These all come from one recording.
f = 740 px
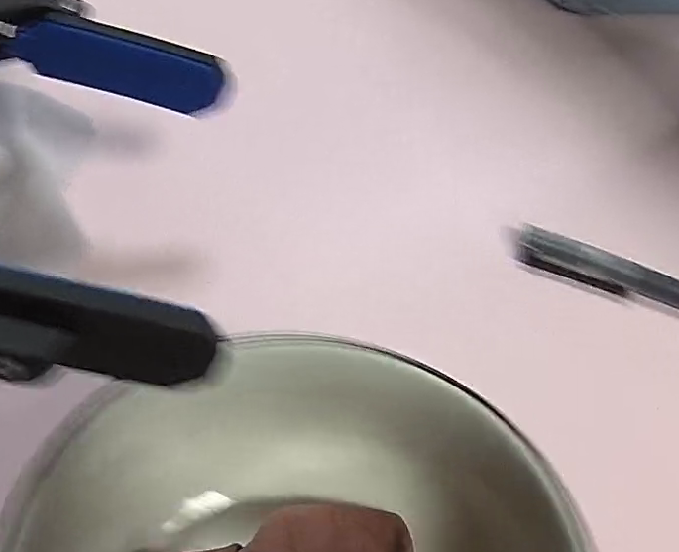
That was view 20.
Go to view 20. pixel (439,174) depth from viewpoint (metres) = 0.265
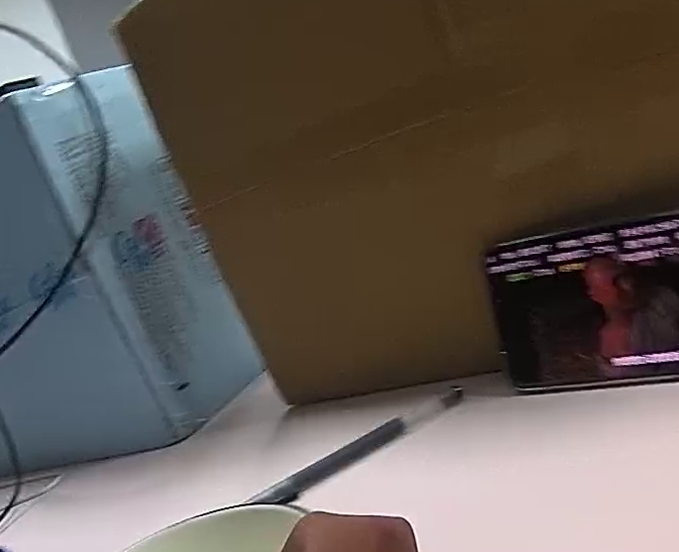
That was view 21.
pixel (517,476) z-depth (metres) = 0.290
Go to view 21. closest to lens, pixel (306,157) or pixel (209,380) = pixel (306,157)
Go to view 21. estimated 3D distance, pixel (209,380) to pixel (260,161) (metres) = 0.194
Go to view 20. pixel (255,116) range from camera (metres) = 0.269
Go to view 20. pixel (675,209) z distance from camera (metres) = 0.277
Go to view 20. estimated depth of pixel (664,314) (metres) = 0.243
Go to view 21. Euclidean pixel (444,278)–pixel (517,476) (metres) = 0.132
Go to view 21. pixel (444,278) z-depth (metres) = 0.395
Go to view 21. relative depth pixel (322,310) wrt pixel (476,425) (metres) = 0.087
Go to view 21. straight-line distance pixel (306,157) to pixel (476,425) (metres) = 0.169
